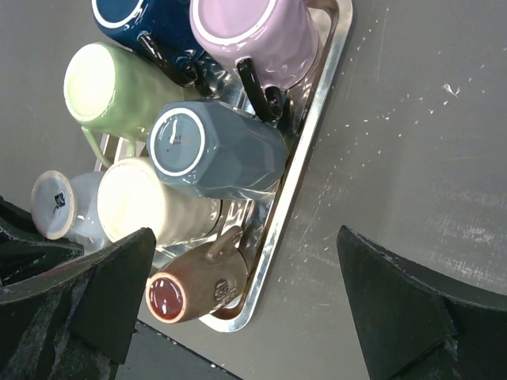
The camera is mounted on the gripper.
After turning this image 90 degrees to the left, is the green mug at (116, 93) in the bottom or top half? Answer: bottom
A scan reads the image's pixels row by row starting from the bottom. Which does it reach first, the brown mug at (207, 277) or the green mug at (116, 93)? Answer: the brown mug
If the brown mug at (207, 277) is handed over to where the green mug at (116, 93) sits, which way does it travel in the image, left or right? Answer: left
